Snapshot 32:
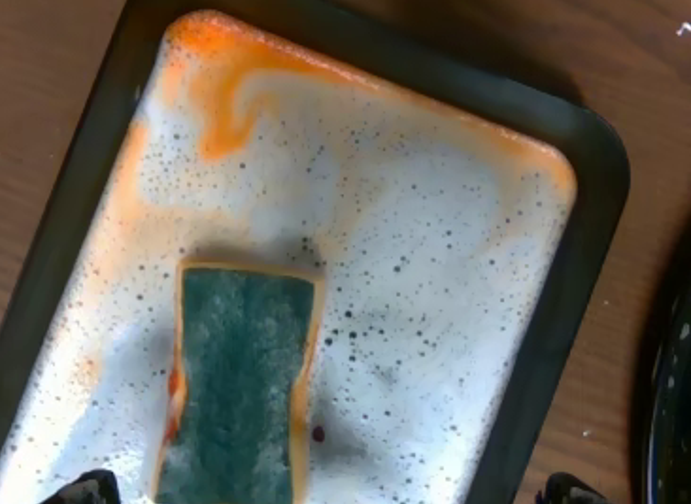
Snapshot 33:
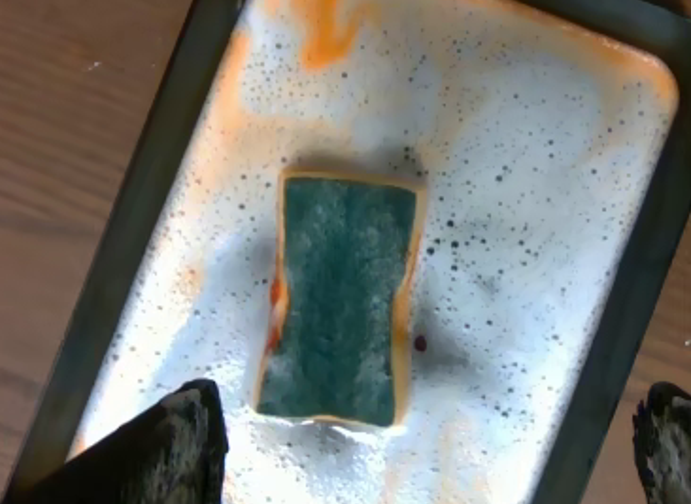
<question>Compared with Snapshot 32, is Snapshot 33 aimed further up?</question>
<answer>no</answer>
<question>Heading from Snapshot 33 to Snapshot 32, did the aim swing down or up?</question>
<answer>up</answer>
